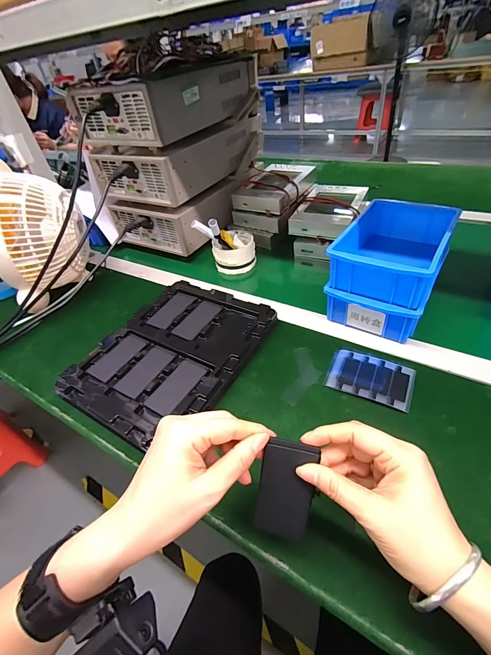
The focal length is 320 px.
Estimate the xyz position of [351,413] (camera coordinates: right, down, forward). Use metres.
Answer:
(0.129, 0.106, 0.389)

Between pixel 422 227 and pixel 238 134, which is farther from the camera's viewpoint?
pixel 238 134

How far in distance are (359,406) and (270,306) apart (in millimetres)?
211

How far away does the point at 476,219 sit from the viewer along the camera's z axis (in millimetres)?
703

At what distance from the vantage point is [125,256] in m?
0.82

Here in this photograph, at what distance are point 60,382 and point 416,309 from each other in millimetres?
500

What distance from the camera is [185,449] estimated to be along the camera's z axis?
223 millimetres

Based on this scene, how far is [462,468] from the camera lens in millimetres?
330

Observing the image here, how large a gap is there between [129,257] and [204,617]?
2.504 ft

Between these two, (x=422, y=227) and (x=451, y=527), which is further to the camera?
(x=422, y=227)

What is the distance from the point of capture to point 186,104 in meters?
0.57

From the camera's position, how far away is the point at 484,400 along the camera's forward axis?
1.268 ft

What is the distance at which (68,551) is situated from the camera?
0.22 meters

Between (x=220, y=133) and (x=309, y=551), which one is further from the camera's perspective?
(x=220, y=133)

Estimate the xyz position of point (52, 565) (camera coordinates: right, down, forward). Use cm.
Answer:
(-13.3, 16.4, 22.0)

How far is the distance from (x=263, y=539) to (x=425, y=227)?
517 millimetres

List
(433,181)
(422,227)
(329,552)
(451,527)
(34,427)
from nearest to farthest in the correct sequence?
(451,527) < (329,552) < (422,227) < (433,181) < (34,427)

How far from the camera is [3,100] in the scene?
57.5cm

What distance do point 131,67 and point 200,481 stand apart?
2.262 ft

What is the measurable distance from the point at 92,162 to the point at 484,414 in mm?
808

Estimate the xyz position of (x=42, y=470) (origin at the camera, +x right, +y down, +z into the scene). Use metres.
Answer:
(-0.764, 0.539, 1.200)

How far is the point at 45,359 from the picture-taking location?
519mm

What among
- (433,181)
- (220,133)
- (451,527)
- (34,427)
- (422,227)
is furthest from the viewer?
(34,427)
